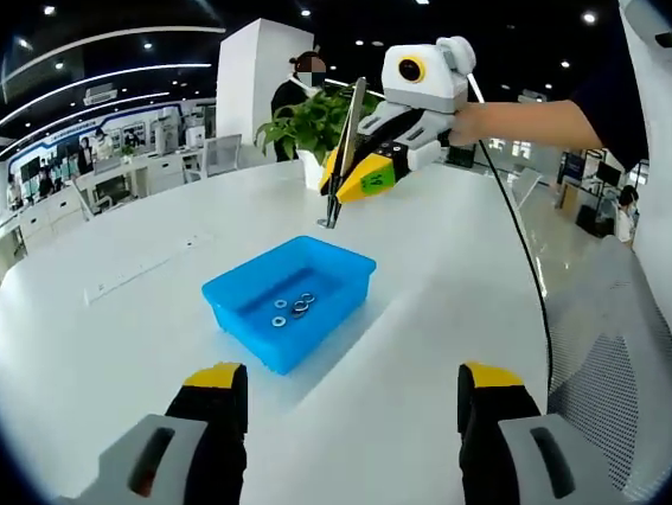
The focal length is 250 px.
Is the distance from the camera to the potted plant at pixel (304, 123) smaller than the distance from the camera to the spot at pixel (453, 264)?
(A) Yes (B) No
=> (B) No
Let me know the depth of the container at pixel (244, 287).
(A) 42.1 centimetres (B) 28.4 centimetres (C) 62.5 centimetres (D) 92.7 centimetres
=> (B) 28.4 centimetres
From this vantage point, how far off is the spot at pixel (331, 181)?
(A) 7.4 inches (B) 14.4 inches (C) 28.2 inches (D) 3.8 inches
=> (A) 7.4 inches
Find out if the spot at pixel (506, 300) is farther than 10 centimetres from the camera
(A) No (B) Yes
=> (B) Yes
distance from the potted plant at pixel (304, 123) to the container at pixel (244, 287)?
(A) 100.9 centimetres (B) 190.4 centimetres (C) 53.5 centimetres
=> (C) 53.5 centimetres
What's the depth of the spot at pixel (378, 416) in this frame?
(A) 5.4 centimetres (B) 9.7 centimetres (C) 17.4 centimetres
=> (C) 17.4 centimetres
